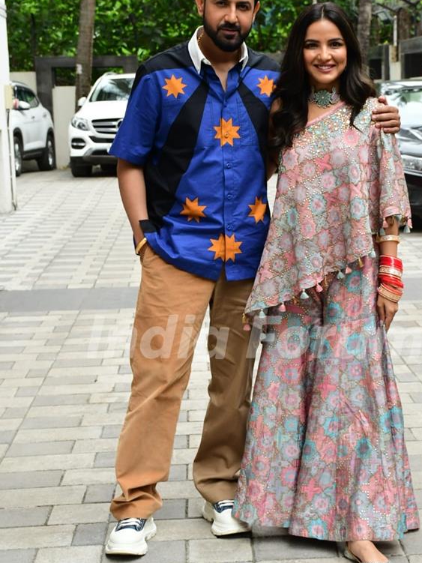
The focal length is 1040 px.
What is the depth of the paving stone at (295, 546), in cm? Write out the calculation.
Endpoints: (253, 547), (337, 547)
True size ≈ 27.9 cm
Size in pixels = 337 − 253 = 84 px
Depth = focal length × true size ÷ size in pixels = 1040 × 27.9 ÷ 84 = 345.4 cm
